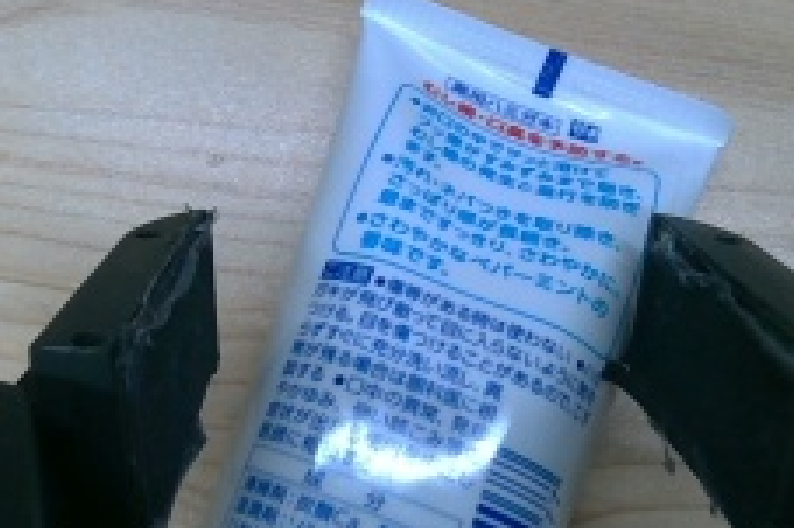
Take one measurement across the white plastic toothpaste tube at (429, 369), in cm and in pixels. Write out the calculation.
Real span ≈ 4.3 cm
Edge pixels: (276, 321), (597, 422)
Apparent span = √((597 - 276)² + (422 - 321)²) = 337 px
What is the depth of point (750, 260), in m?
0.08
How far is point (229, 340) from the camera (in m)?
0.12
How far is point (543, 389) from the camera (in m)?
0.09
